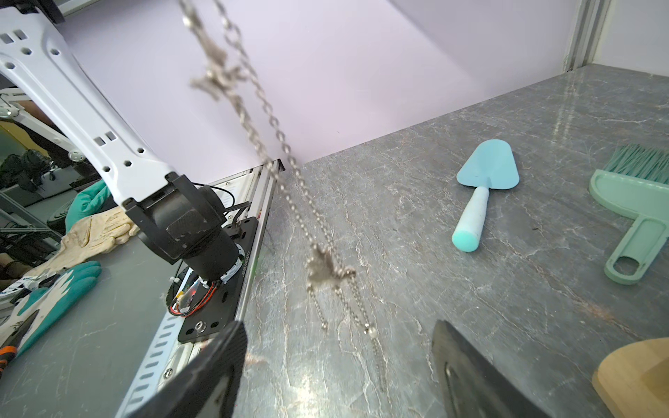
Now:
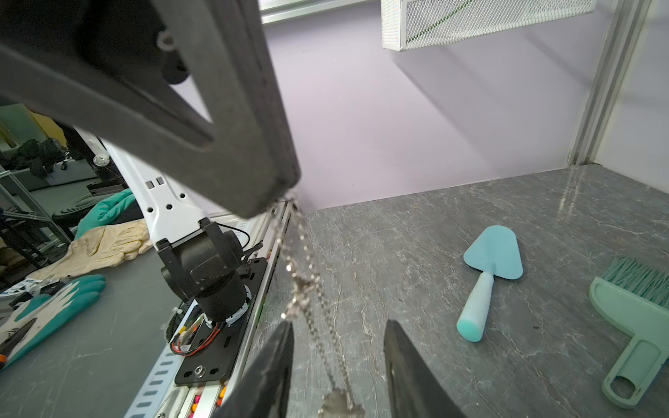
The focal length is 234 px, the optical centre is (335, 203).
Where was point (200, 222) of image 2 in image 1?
[166, 176]
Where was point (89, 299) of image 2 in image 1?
[86, 284]
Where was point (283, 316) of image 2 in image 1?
[278, 265]
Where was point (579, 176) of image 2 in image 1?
[576, 78]
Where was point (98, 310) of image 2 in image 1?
[98, 292]
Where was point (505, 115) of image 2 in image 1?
[493, 23]
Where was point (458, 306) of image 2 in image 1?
[453, 224]
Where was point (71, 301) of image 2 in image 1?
[69, 288]
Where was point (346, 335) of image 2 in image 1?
[342, 270]
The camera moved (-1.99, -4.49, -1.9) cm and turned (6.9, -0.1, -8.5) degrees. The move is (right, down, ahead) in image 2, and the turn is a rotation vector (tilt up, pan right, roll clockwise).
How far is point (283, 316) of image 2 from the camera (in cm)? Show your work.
In image 1: (278, 265)
Lens distortion: small, but non-square pixels can throw off triangulation
Estimated depth ≈ 34.8 cm
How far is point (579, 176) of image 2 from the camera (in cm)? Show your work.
In image 1: (576, 78)
Lens distortion: small, but non-square pixels can throw off triangulation
Estimated depth ≈ 49.1 cm
